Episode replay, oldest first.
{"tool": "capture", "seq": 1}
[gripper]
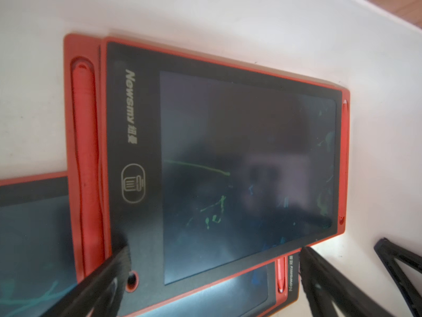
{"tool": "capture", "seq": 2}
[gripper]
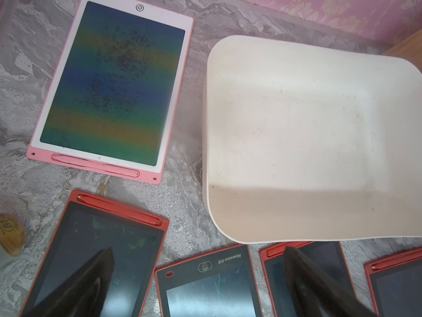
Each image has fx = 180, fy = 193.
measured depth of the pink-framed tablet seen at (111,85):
269mm
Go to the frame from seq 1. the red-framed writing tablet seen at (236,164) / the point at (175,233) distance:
59mm
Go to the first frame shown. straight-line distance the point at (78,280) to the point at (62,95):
93mm
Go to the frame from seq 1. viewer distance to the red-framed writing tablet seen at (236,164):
127mm
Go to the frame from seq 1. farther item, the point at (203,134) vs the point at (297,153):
The point at (297,153)
